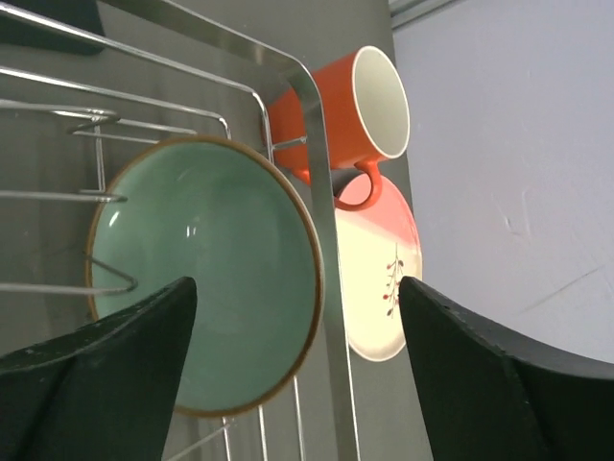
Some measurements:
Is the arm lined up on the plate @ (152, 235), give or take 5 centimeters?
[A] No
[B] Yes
[A] No
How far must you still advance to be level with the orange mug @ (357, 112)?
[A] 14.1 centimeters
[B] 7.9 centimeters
[A] 14.1 centimeters
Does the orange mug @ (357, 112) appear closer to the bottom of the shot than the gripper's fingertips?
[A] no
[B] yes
[A] no
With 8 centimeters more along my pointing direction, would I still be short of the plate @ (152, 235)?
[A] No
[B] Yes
[A] No
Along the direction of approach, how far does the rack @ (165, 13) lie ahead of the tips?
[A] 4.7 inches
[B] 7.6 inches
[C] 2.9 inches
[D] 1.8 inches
[C] 2.9 inches
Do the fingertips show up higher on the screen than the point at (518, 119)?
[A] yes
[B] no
[B] no
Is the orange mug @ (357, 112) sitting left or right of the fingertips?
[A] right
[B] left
[A] right
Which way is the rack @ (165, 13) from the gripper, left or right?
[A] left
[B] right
[A] left
